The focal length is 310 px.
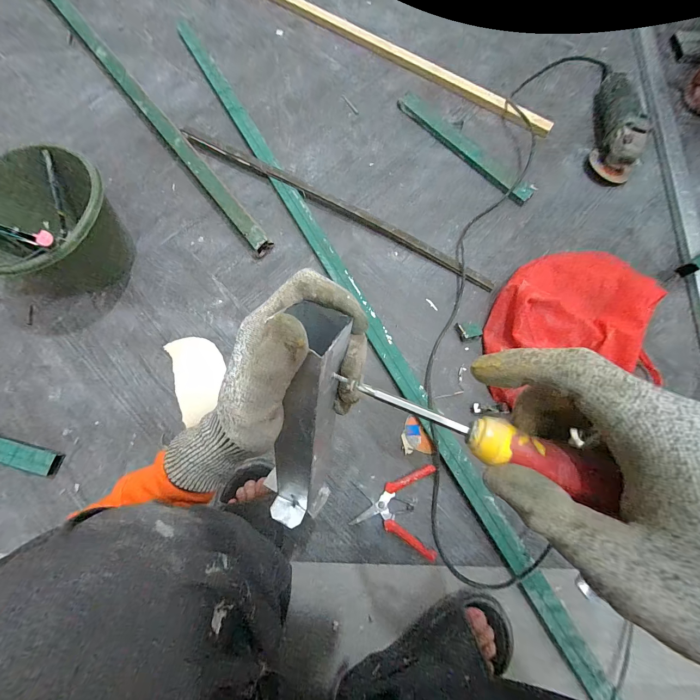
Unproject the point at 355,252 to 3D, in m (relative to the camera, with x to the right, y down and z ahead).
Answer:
(0.011, -0.209, 0.669)

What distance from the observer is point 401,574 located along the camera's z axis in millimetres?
528

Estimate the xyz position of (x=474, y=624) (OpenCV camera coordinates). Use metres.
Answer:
(0.191, 0.421, 0.479)

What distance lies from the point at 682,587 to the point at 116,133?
3.819 feet

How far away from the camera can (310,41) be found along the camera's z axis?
84.5 cm

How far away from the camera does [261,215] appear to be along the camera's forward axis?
2.296 ft

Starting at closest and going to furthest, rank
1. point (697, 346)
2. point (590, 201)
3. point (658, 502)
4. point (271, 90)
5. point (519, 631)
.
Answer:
point (658, 502) < point (519, 631) < point (697, 346) < point (590, 201) < point (271, 90)

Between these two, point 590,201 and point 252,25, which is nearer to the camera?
point 590,201

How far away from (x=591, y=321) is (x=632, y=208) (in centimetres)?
38.8

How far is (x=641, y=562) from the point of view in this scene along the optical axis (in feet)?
0.397

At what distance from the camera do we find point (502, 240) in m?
0.678

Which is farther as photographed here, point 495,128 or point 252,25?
point 252,25

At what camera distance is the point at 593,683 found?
1.533 ft

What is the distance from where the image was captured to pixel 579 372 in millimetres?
130

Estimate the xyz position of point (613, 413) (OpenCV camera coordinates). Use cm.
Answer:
(10.5, 2.5, 12.5)

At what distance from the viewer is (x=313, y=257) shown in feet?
2.203

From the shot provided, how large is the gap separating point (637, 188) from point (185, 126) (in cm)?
106.6

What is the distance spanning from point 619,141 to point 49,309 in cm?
126.3

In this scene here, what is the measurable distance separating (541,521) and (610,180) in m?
0.888

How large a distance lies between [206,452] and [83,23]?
1315 mm

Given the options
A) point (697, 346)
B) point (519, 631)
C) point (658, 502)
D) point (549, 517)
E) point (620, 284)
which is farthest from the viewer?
point (697, 346)

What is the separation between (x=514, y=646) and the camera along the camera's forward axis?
0.481 metres

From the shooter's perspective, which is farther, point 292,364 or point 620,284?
point 620,284
